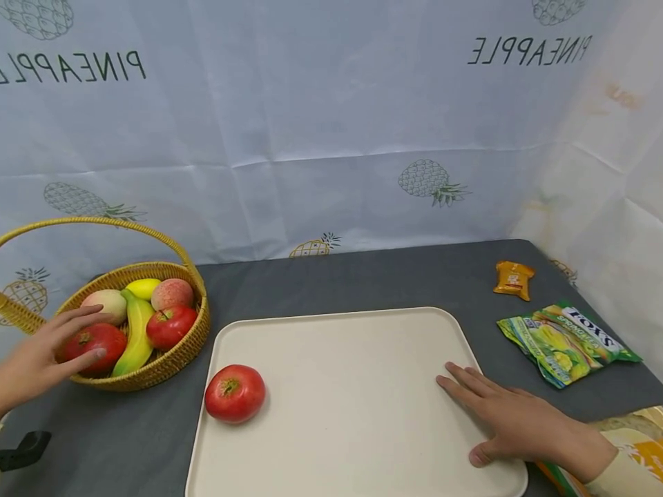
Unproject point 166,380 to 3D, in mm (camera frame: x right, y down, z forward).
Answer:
(-271, 240, 508)

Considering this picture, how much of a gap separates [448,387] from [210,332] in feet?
1.336

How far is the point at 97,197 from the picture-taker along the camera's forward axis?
53.5cm

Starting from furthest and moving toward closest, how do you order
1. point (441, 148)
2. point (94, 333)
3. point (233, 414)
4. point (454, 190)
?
point (454, 190) → point (441, 148) → point (94, 333) → point (233, 414)

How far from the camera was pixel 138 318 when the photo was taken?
542 mm

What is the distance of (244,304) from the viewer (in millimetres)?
620

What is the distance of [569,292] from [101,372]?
0.827 metres

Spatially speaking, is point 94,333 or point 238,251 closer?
point 94,333

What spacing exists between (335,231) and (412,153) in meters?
0.236

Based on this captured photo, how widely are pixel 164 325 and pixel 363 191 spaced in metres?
0.435

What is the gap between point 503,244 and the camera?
2.552 feet

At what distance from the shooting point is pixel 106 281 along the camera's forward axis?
0.585m

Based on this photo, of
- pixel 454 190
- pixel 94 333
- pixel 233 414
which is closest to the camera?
pixel 233 414

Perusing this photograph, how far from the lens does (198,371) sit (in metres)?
0.516

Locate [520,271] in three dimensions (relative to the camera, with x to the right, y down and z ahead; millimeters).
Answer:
(385, 51, 666)

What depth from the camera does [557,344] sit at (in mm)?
524

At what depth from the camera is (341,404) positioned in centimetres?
46.6

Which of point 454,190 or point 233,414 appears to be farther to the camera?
point 454,190

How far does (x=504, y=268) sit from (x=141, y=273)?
73.7 cm

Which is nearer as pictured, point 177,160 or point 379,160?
point 177,160

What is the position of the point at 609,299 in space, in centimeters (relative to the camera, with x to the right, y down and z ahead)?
(46.2, 9.4, 55.2)

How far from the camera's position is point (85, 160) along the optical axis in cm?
48.1

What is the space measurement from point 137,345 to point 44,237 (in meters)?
0.330
